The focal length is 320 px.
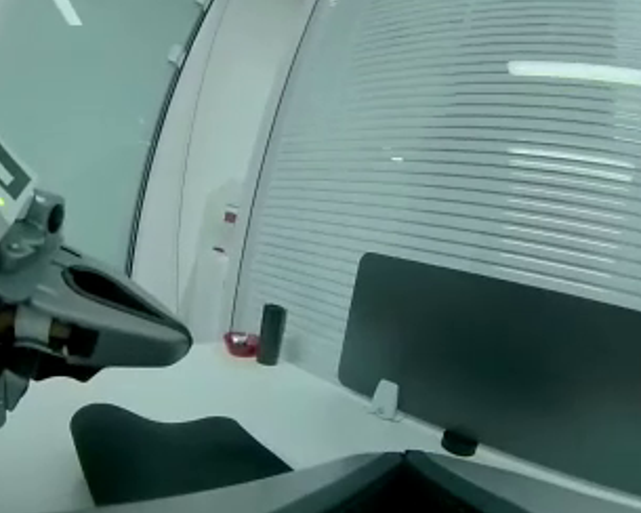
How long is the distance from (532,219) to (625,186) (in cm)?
14.1

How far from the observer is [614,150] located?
31.6cm

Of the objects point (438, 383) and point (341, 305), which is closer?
point (438, 383)

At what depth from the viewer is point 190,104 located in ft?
5.845

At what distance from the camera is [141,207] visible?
1.469 meters

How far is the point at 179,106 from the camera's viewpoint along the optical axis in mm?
1737

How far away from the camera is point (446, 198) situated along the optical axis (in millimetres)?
480

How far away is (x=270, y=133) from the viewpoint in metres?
0.805

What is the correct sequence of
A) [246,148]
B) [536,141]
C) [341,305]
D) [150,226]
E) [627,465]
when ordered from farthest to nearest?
[246,148] → [150,226] → [341,305] → [536,141] → [627,465]

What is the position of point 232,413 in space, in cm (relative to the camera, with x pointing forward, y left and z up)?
(41.6, 13.0, -21.0)

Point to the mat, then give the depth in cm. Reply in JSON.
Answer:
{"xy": [167, 448], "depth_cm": 30.6}

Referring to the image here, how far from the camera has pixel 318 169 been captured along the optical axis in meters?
0.682

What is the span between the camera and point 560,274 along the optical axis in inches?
13.71

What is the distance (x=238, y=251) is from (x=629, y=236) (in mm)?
793

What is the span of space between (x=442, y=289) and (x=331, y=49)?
25.45 inches

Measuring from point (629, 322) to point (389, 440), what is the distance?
353 mm

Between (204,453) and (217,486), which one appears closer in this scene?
(217,486)

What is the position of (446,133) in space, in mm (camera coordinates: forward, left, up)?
(496, -202, 213)
